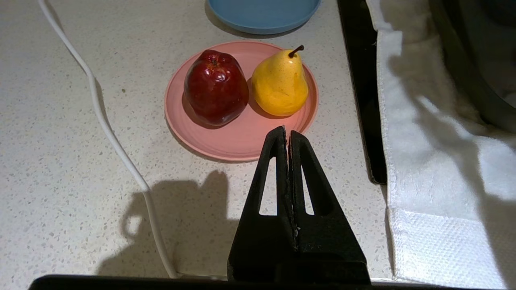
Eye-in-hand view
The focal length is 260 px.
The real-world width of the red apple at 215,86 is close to 7 cm.
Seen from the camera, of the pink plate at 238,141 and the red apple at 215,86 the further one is the pink plate.
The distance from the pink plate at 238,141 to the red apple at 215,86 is 8 cm.
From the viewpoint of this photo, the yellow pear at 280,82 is 28 cm away.
